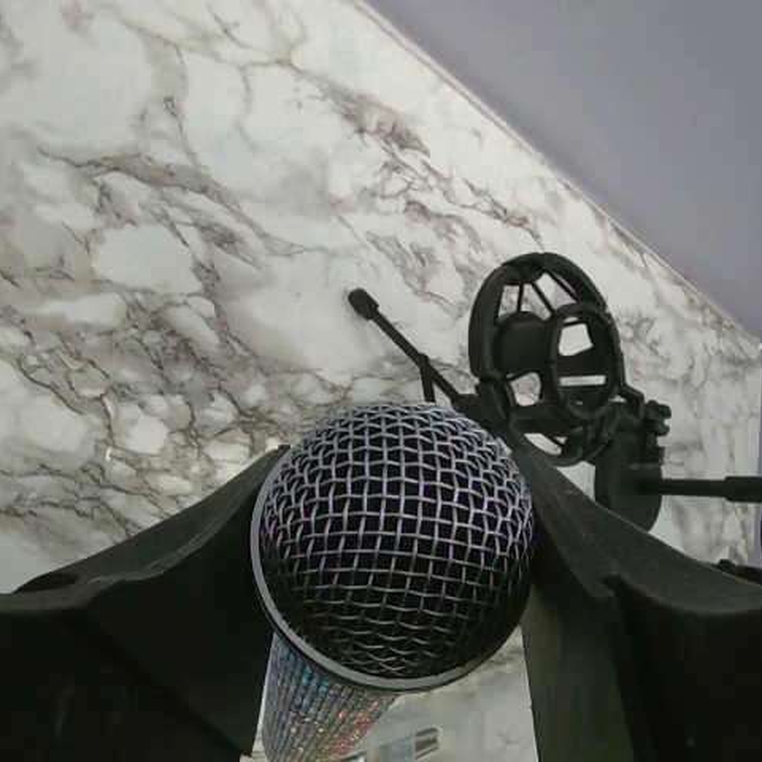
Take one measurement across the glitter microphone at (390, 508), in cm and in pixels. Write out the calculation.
Actual span ≈ 4.9 cm
Edge pixels: (384, 404), (401, 693)
Apparent span = sqrt((401 - 384)^2 + (693 - 404)^2) = 289 px
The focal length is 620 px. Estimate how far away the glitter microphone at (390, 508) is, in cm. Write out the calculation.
Distance from the camera = focal length * actual span / apparent span = 620 * 4.9 / 289 = 10.5 cm
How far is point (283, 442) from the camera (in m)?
0.395
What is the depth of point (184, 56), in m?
0.370
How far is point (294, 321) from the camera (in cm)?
40.7
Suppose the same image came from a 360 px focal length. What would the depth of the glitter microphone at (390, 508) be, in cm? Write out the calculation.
Distance from the camera = focal length * actual span / apparent span = 360 * 4.9 / 289 = 6.1 cm
